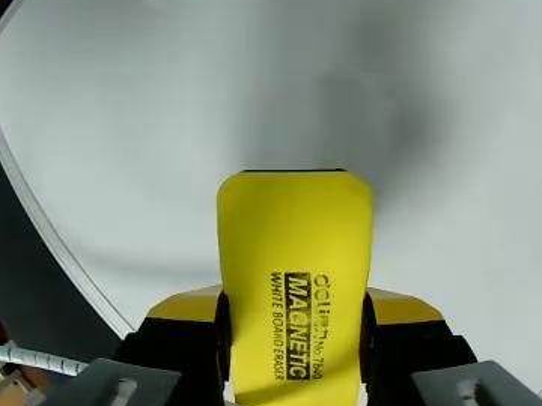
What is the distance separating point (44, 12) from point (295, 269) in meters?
0.247

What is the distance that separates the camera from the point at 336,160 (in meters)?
0.159

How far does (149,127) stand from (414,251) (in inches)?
6.46

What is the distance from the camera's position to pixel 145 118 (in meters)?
0.166

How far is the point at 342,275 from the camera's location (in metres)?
0.091

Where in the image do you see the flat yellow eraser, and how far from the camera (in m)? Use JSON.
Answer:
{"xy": [297, 266], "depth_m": 0.092}

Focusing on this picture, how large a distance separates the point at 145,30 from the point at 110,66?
3.1cm

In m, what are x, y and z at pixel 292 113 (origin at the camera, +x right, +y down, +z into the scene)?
(0.011, -0.046, 0.157)

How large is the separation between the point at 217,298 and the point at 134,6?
0.173 meters

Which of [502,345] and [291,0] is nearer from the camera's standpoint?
[291,0]

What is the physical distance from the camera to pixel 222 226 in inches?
3.68

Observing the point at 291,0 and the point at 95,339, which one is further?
the point at 95,339

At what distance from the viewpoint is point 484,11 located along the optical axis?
0.133m

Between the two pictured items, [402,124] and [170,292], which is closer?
[402,124]

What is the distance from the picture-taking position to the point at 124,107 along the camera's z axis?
0.166 metres

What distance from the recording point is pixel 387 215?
0.531 feet

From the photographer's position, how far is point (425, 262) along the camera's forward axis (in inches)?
6.48

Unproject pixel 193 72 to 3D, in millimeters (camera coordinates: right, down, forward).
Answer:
(-43, -69, 158)
